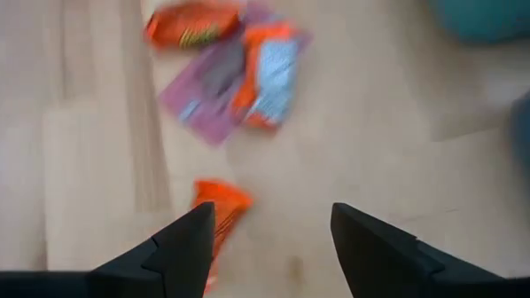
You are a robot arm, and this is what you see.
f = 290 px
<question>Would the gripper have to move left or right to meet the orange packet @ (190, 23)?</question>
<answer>Left.</answer>
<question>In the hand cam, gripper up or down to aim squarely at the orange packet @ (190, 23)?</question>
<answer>Up.</answer>
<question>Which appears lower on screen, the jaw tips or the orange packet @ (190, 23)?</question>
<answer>The jaw tips.</answer>
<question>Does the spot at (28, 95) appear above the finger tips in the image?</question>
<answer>Yes.</answer>
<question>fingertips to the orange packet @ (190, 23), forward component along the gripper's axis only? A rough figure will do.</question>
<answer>5 in.</answer>
